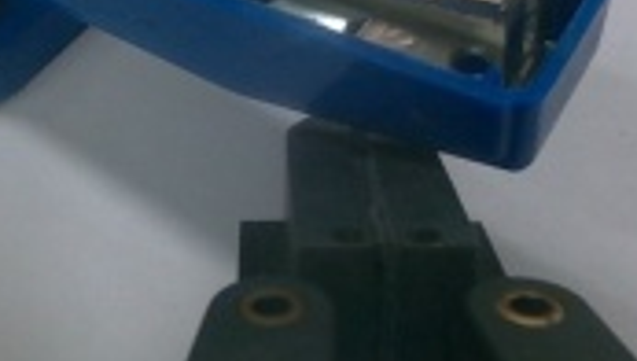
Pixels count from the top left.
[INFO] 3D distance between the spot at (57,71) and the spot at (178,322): 2 inches.
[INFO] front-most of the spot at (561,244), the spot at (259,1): The spot at (259,1).
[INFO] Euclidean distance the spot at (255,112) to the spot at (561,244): 2 inches.
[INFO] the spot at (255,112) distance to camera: 5 inches.
